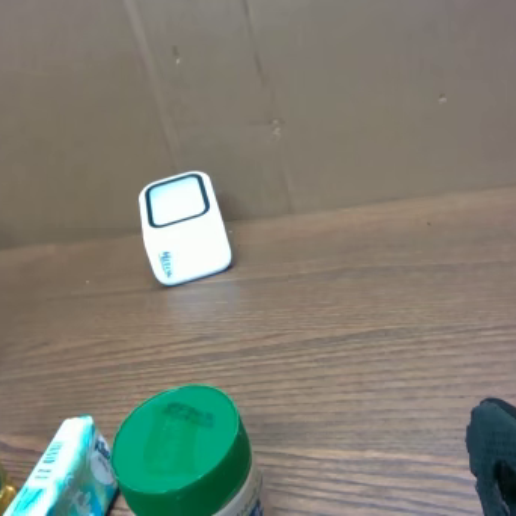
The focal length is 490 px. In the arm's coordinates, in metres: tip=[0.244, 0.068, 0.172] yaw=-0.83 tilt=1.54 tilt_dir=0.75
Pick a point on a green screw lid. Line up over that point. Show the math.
Green screw lid: at (181, 447)
Going straight down, the gripper lands: below the picture
Gap right in the picture ≈ -0.054 m
Gap up in the picture ≈ 0.092 m
Picture right, in the arm's axes = (cos(yaw), sin(yaw)) = (cos(-0.83), sin(-0.83)) = (0.675, -0.738)
Picture up, in the arm's axes = (-sin(yaw), cos(yaw)) = (0.738, 0.675)
Move = gap right × picture right + gap up × picture up = -0.054 × (0.675, -0.738) + 0.092 × (0.738, 0.675) = (0.031, 0.102) m
Goal = tip + move = (0.244, 0.068) + (0.031, 0.102) = (0.275, 0.170) m
Distance to move = √(0.031² + 0.102²) = 0.107 m
Lined up to begin with (within 0.02 m)? 0.107 ≥ 0.02, so no
